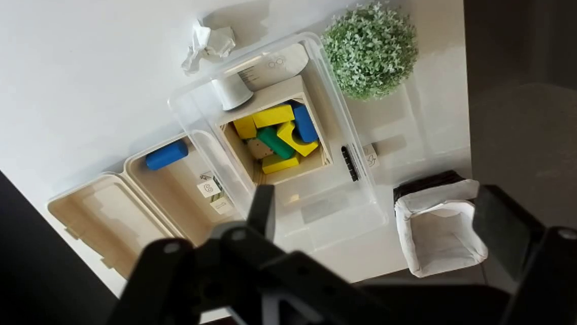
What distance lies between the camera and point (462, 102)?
0.596 meters

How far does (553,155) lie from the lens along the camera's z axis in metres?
1.288

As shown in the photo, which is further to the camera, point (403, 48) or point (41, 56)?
point (41, 56)

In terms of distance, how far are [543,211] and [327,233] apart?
1181 millimetres

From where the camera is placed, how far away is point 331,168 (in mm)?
649

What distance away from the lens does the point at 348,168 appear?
647 mm

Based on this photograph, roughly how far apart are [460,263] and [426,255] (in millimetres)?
57

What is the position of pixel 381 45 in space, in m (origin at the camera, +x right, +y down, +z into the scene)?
(0.108, -0.134, 0.426)

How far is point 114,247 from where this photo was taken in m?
0.698

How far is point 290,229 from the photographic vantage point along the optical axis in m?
0.718

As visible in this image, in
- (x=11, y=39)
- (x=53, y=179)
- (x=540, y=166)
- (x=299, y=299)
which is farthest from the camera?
(x=540, y=166)

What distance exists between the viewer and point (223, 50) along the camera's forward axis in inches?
20.08

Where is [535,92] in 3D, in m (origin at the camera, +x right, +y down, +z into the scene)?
(0.787, -0.224, 1.158)

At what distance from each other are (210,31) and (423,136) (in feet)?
1.252

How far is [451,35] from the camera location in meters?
0.536

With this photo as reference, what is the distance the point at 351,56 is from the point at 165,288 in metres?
0.393

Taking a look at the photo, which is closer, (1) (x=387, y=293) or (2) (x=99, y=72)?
(1) (x=387, y=293)

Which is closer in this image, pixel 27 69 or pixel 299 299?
pixel 299 299

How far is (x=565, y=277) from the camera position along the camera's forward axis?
87 mm

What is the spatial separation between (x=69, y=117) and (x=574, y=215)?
1735 millimetres

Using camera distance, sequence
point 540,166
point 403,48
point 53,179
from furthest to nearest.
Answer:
1. point 540,166
2. point 53,179
3. point 403,48

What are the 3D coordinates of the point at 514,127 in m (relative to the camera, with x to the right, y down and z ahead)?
(0.758, -0.118, 1.220)

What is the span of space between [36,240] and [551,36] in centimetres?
155.7
